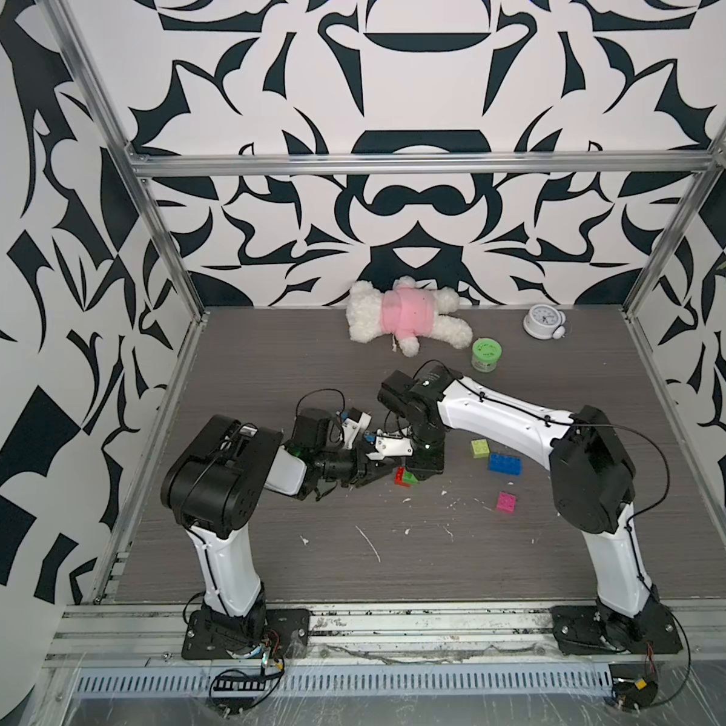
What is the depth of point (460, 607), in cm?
78.4
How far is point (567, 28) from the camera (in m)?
0.787
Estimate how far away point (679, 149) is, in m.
0.926
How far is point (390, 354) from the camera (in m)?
1.132
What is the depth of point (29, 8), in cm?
71.3
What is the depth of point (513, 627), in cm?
76.9
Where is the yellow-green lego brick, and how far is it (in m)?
(479, 450), 0.956 m
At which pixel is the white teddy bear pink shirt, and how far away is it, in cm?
(412, 313), 109.7 cm
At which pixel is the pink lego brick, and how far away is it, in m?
(506, 503), 0.879 m
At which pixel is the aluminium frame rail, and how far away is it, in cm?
(435, 158), 94.8 cm
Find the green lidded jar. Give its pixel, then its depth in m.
(485, 352), 1.082 m
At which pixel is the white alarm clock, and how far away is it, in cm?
(543, 320), 116.1 cm
